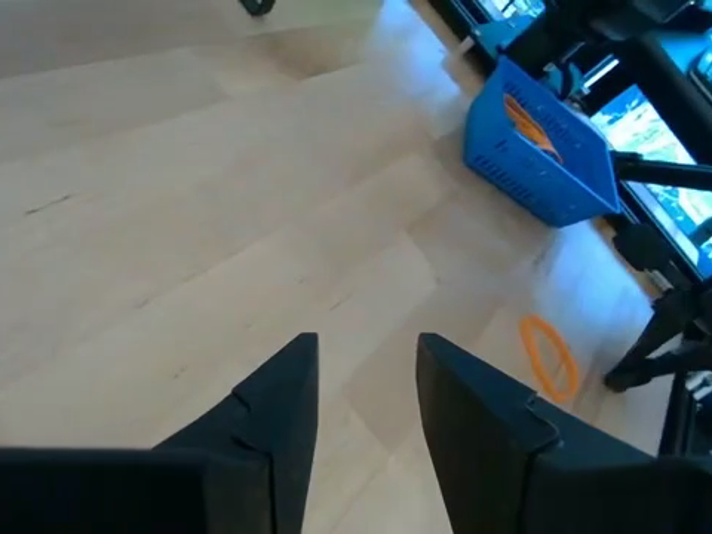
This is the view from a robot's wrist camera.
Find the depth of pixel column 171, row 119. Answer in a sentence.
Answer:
Its depth is about 0.283 m.
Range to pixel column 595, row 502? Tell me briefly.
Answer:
About 0.049 m from the camera.
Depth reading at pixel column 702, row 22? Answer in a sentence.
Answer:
The camera is 0.977 m from pixel column 702, row 22.
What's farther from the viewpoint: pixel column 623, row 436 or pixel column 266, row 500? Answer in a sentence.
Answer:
Pixel column 623, row 436 is further.
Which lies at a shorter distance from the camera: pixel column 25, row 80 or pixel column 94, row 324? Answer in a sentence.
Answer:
I'd say pixel column 94, row 324.
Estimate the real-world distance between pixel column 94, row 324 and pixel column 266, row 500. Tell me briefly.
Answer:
Looks like 0.187 m.
